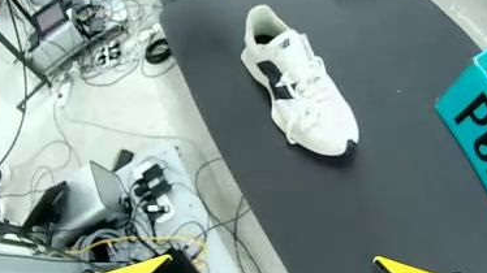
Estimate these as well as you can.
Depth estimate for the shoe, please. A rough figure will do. 41 cm
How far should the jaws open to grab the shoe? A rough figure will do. 11 cm
